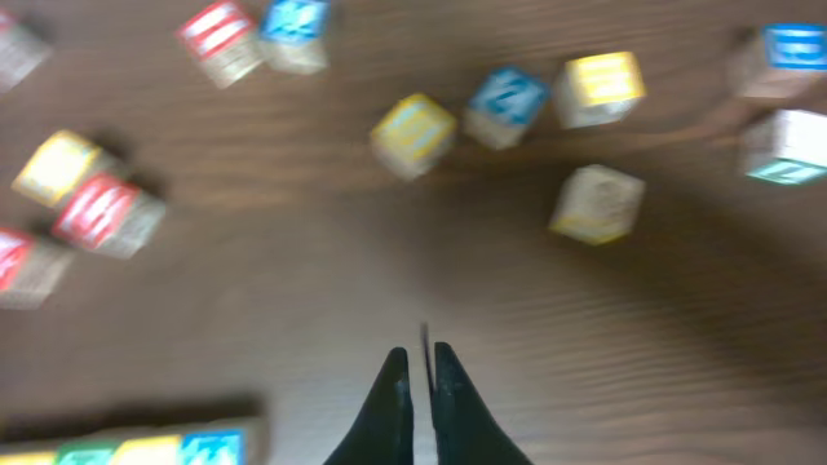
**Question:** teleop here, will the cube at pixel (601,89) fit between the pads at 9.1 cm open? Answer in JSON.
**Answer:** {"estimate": true}

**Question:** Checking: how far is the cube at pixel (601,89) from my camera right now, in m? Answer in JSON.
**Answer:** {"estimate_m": 0.238}

